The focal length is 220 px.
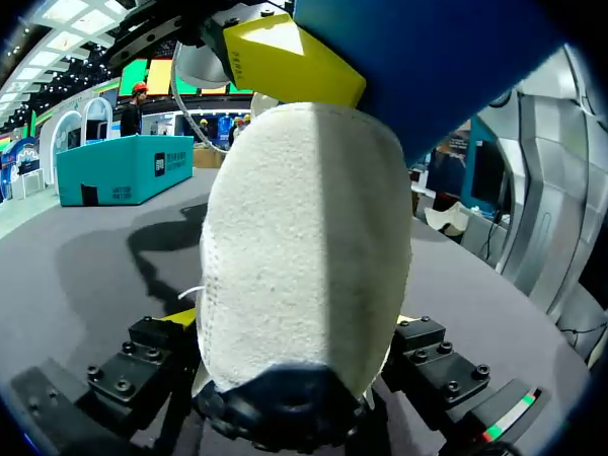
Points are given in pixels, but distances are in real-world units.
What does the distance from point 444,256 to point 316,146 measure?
31.8cm

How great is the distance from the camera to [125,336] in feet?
0.30

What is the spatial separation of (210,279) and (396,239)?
48 mm

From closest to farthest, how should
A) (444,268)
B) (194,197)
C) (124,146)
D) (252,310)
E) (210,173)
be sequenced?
(252,310) < (444,268) < (124,146) < (194,197) < (210,173)

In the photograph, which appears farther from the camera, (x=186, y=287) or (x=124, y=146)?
(x=124, y=146)

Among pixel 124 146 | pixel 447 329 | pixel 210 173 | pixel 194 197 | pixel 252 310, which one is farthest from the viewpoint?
pixel 210 173

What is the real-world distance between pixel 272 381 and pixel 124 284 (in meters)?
0.18

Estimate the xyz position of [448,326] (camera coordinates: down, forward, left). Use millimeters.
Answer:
(84, 139, -125)

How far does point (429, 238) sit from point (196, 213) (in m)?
0.41

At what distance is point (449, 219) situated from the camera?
1.85 meters

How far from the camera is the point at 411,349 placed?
0.06 m

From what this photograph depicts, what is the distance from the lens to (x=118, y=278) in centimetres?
14.1

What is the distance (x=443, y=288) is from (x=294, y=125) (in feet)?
0.77

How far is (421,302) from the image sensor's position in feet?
0.56

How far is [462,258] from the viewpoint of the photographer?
0.27 m

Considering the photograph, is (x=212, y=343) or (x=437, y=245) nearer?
(x=212, y=343)

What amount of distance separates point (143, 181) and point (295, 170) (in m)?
0.44

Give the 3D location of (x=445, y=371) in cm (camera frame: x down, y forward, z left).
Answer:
(4.4, 4.4, -4.5)

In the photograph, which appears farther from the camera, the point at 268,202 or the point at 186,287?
the point at 186,287

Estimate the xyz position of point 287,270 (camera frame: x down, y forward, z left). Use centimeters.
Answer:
(0.9, 4.5, 0.4)

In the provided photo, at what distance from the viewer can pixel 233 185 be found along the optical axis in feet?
0.16

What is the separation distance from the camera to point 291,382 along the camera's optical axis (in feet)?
0.13

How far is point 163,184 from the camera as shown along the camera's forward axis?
0.44m
